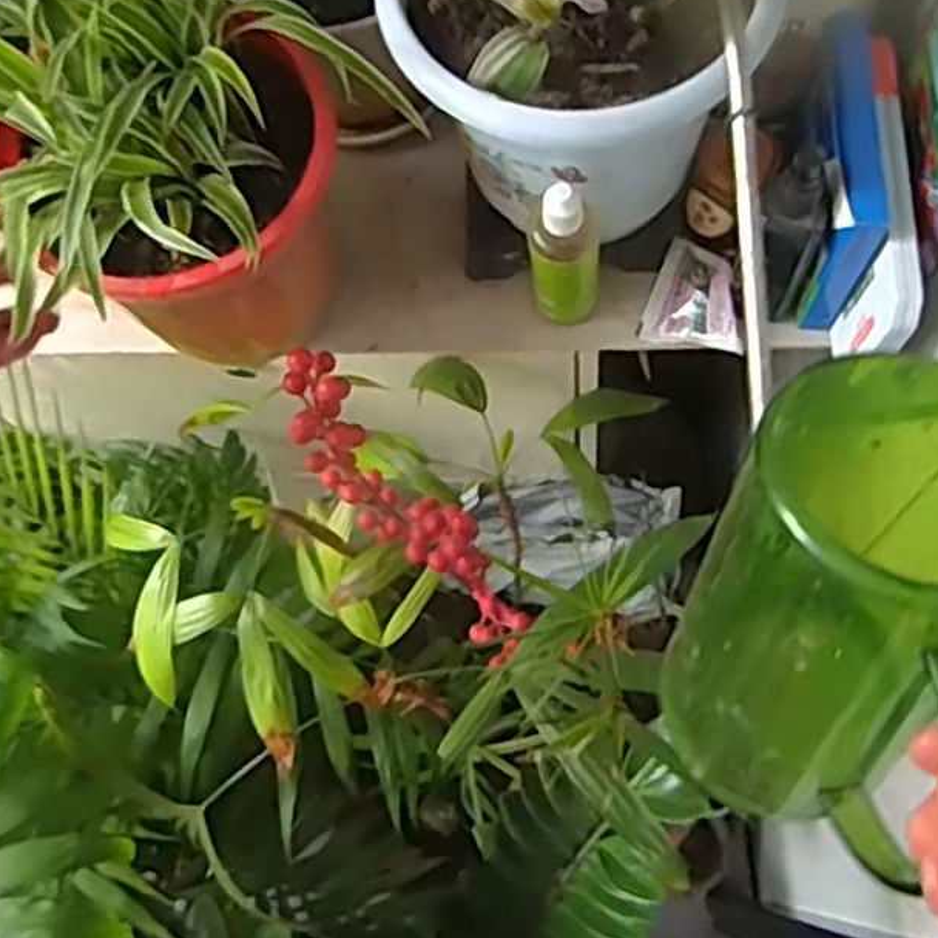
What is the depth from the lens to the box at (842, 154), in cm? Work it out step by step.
Edge pixels: (854, 19), (830, 329)
Real size parallel to the image plane ≈ 17.2 cm
Size in pixels = √((854 − 830)² + (329 − 19)²) = 311 px
Focal length ≈ 1020 px
Distance from the camera = focal length × real size ÷ size in pixels = 1020 × 17.2 ÷ 311 = 56.4 cm
